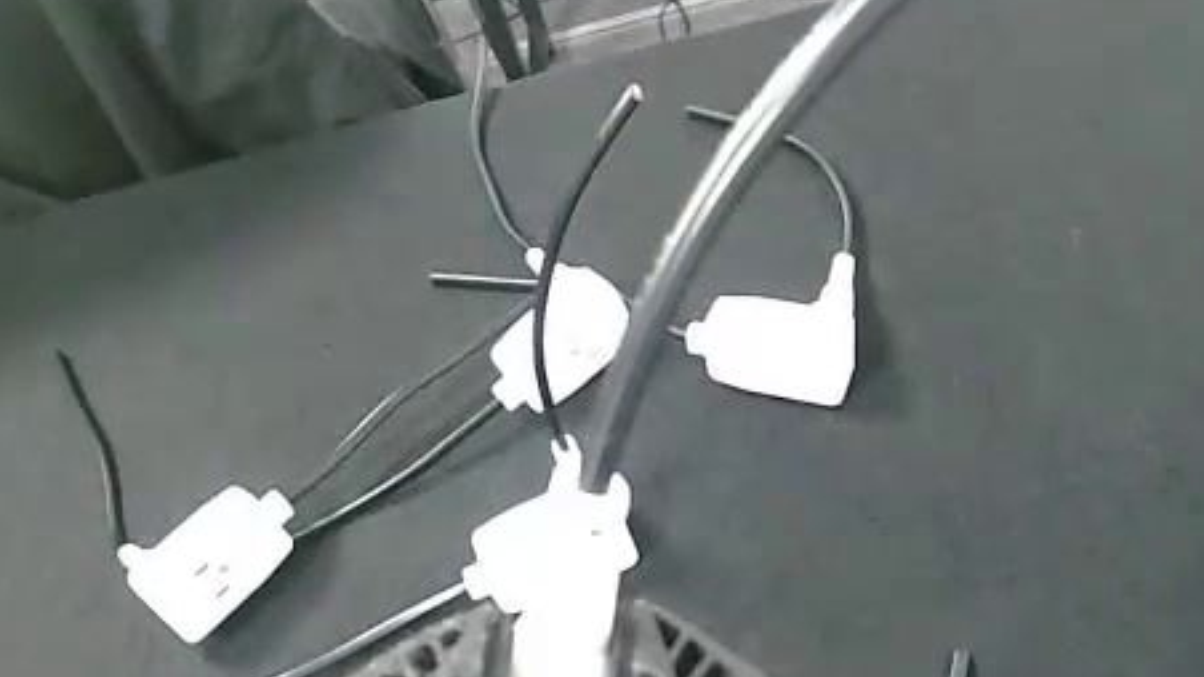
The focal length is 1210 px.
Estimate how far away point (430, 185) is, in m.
0.495
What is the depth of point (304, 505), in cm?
43.2
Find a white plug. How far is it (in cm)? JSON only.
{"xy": [789, 350], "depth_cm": 40.4}
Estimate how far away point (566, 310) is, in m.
0.442
